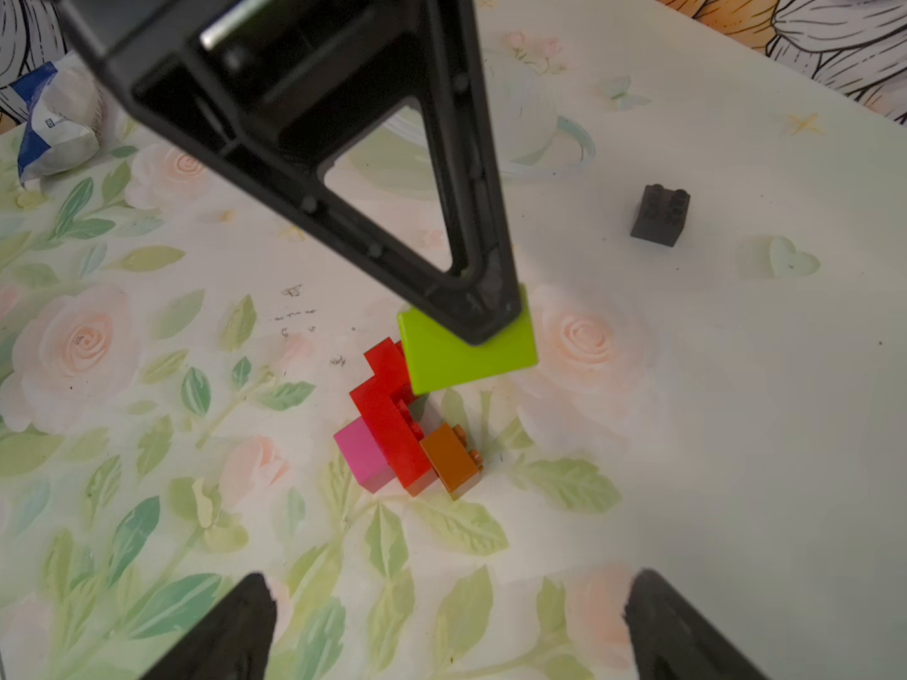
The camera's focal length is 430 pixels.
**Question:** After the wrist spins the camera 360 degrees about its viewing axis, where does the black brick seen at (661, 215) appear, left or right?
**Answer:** Right.

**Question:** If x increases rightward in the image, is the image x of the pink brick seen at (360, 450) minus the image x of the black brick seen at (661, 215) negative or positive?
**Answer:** Negative.

